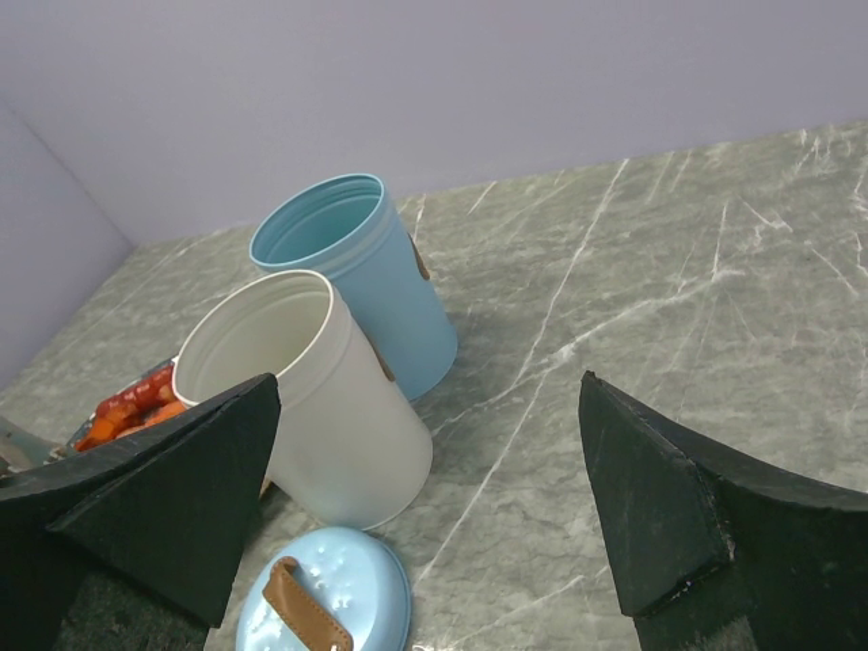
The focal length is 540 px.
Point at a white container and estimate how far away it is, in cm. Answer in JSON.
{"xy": [350, 455], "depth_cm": 32.3}
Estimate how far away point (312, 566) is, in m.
0.331
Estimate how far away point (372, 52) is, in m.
0.569
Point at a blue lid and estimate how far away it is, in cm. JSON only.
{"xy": [347, 570], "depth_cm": 32.1}
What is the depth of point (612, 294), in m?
0.442
